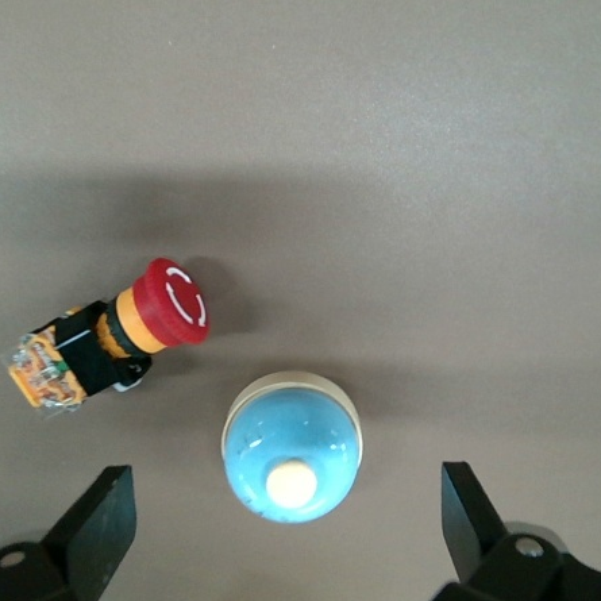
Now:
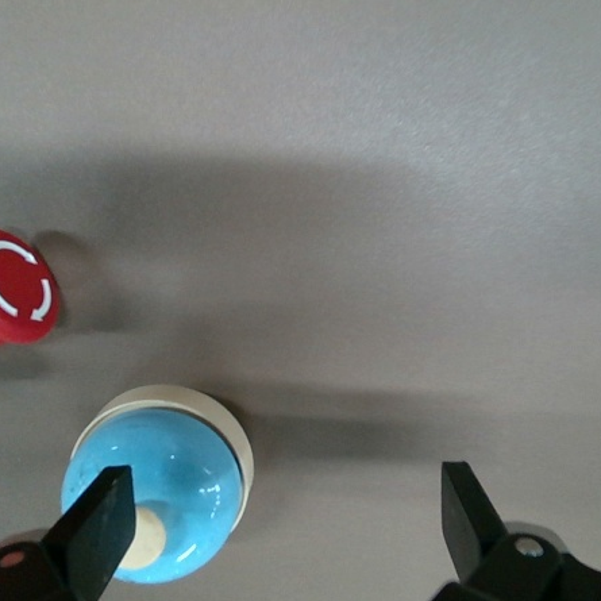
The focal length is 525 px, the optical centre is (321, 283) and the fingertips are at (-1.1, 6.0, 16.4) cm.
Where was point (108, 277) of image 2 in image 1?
[242, 288]
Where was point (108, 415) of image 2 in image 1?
[250, 398]
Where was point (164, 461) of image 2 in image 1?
[301, 427]
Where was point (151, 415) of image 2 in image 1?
[286, 393]
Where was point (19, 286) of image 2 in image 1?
[188, 301]
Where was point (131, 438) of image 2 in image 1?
[272, 413]
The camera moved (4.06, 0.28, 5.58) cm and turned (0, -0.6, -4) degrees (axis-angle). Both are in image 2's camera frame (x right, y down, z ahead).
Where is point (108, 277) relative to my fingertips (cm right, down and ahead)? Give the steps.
In image 1: (242, 288)
Lens distortion: small
Without the rotation = (242, 288) rotated by (0, 0.6, 4) degrees = (247, 283)
Parallax in x = 247 - 108 = 139 px
Pixels from centre = 247 - 321 = -74 px
Depth = (focal length · move right - pixels from centre · move ahead) / parallax = (525 · 4.06 - (-74) · 5.58) / 139 = (2131.5 - (-412.92)) / 139 = 2544.42 / 139 = 18.3 cm
Right of the camera = (x - centre x) · depth / focal length = (108 - 321) · 18.3 / 525 = -7.4 cm
Down from the camera = (y - centre y) · depth / focal length = (277 - 283) · 18.3 / 525 = -0.2 cm
Offset = (right, down, depth) - fingertips = (-7.4, -0.2, 18.3) - (-1.1, 6.0, 16.4) = (-6.3, -6.2, 1.9) cm
Is that point where the fingertips would close? no
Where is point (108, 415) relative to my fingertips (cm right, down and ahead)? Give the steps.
In image 1: (250, 398)
Lens distortion: small
Without the rotation = (250, 398) rotated by (0, 0.6, 4) degrees = (248, 393)
Parallax in x = 248 - 108 = 140 px
Pixels from centre = 248 - 321 = -73 px
Depth = (focal length · move right - pixels from centre · move ahead) / parallax = (525 · 4.06 - (-73) · 5.58) / 140 = (2131.5 - (-407.34)) / 140 = 2538.84 / 140 = 18.1 cm
Right of the camera = (x - centre x) · depth / focal length = (108 - 321) · 18.1 / 525 = -7.3 cm
Down from the camera = (y - centre y) · depth / focal length = (415 - 283) · 18.1 / 525 = 4.6 cm
Offset = (right, down, depth) - fingertips = (-7.3, 4.6, 18.1) - (-1.1, 6.0, 16.4) = (-6.2, -1.4, 1.7) cm
Is that point where the fingertips would close? no
